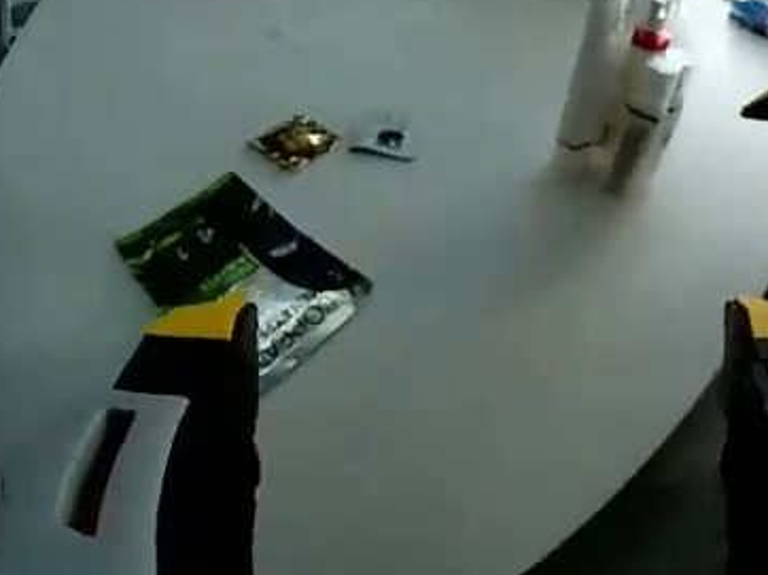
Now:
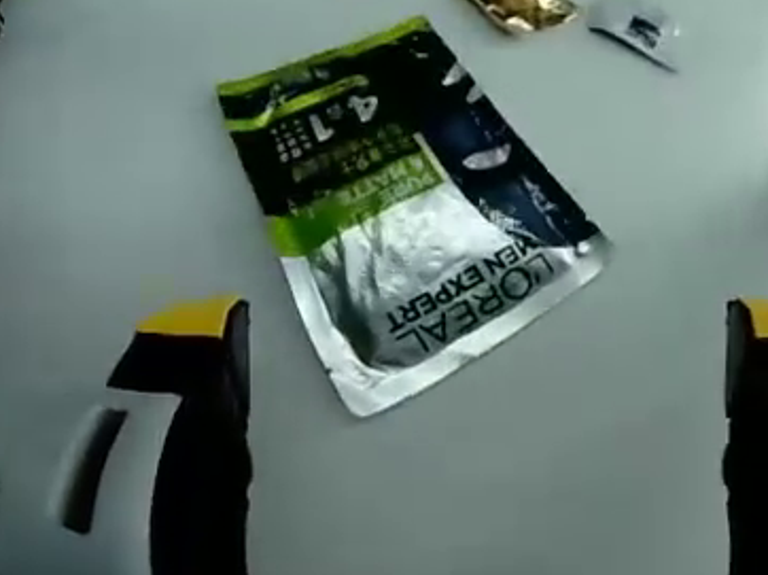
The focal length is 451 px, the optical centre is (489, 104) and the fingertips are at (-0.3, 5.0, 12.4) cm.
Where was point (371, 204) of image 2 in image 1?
[219, 289]
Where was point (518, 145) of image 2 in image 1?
[302, 236]
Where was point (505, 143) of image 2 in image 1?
[295, 237]
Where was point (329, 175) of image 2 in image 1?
[192, 277]
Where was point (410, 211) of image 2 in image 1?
[244, 286]
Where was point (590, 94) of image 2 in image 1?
[351, 193]
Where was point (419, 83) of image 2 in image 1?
[236, 214]
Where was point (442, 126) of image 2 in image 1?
[257, 235]
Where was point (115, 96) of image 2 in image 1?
[45, 258]
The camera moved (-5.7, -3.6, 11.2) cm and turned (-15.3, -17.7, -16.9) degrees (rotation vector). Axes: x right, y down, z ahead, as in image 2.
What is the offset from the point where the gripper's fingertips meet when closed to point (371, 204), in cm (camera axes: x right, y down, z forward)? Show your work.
Match in image 1: (219, 289)
Lens distortion: too large to triangulate
Estimated depth ≈ 17.0 cm
Right of the camera ≈ -4.6 cm
Down from the camera ≈ 3.9 cm
Offset = (right, down, depth) - fingertips = (-4.6, 3.9, 17.0) - (-0.3, 5.0, 12.4) = (-4.3, -1.1, 4.6) cm
Between the fingers? no
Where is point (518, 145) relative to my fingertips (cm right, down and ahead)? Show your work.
Match in image 1: (302, 236)
Lens distortion: too large to triangulate
Estimated depth ≈ 20.2 cm
Right of the camera = (x - centre x) · depth / focal length = (518 - 489) · 20.2 / 451 = 1.3 cm
Down from the camera = (y - centre y) · depth / focal length = (145 - 104) · 20.2 / 451 = 1.8 cm
Offset = (right, down, depth) - fingertips = (1.3, 1.8, 20.2) - (-0.3, 5.0, 12.4) = (1.6, -3.2, 7.8) cm
Between the fingers? no
